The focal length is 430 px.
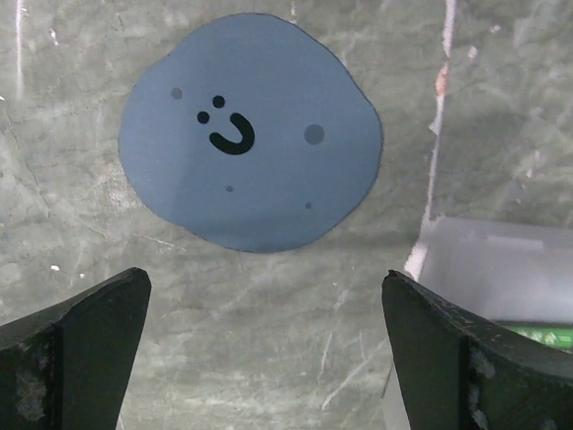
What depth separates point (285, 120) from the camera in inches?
5.80

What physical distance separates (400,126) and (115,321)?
0.363 ft

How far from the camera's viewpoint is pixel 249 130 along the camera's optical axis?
149 millimetres

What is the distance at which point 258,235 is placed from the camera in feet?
0.547

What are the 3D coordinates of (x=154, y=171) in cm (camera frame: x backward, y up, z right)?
(-15.5, 1.6, -4.8)

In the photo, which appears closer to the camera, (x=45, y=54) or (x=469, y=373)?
(x=469, y=373)

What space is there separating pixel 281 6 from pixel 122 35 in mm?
51

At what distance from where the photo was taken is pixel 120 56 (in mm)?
138

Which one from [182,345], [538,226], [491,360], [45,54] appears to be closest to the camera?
[491,360]

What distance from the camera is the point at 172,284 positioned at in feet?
0.580

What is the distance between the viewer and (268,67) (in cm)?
14.0

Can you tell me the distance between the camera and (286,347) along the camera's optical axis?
0.192 m

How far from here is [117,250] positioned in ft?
0.556

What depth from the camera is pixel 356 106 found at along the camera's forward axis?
0.476ft

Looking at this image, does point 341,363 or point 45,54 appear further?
point 341,363

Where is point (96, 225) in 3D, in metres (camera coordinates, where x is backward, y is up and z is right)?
(-0.164, -0.004, -0.074)

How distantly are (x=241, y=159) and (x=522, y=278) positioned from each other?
0.099 meters

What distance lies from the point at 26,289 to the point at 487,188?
0.624 ft

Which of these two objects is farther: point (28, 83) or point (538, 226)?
point (538, 226)

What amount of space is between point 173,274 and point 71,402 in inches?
3.25

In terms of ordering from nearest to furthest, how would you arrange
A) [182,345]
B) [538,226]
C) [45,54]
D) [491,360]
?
[491,360], [45,54], [538,226], [182,345]

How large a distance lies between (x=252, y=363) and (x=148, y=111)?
4.74 inches

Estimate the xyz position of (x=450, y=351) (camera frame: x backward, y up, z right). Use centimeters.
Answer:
(-8.8, -2.8, 3.4)
